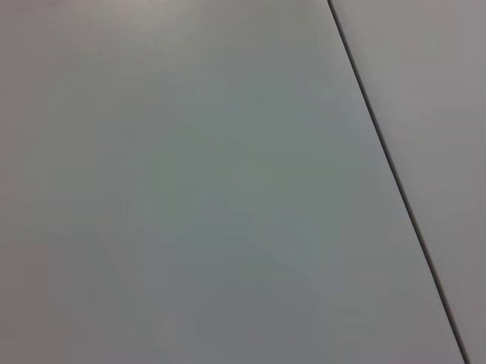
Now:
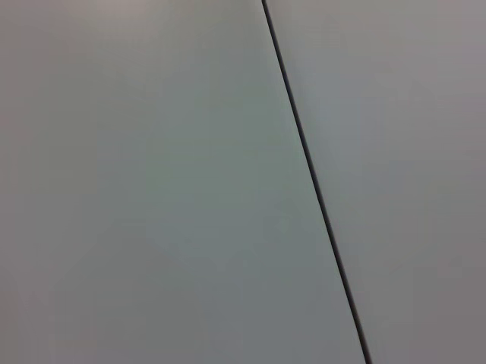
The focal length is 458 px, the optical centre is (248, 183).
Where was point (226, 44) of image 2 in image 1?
[296, 37]
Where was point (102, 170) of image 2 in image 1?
[198, 150]
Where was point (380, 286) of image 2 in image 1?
[453, 241]
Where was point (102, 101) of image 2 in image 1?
[193, 92]
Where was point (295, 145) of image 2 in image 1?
[366, 123]
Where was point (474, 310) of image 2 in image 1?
out of view
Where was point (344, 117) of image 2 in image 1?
[409, 96]
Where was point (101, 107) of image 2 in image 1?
[192, 97]
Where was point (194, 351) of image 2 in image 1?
[292, 299]
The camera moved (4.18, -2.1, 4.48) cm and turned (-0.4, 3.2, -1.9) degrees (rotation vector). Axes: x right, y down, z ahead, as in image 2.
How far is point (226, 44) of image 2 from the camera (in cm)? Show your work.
Match in image 1: (296, 37)
Lens distortion: small
Corrected for the turn = (296, 37) rotated by (0.4, -3.2, 1.9) degrees = (275, 35)
Disparity in x = 275 − 226 = 49 px
Pixels from centre = 275 − 248 = 27 px
Depth = (focal length × move right − pixels from centre × move ahead) ÷ disparity = (458 × 4.18 − 27 × 4.48) ÷ 49 = (1914.44 − 120.96) ÷ 49 = 1793.48 ÷ 49 = 36.6 cm
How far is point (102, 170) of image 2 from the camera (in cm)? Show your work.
Match in image 1: (198, 150)
Lens distortion: small
Corrected for the turn = (198, 150) rotated by (0.4, -3.2, 1.9) degrees = (173, 144)
Disparity in x = 173 − 102 = 71 px
Pixels from centre = 173 − 248 = -75 px
Depth = (focal length × move right − pixels from centre × move ahead) ÷ disparity = (458 × 4.18 − (-75) × 4.48) ÷ 71 = (1914.44 − (-336)) ÷ 71 = 2250.44 ÷ 71 = 31.7 cm
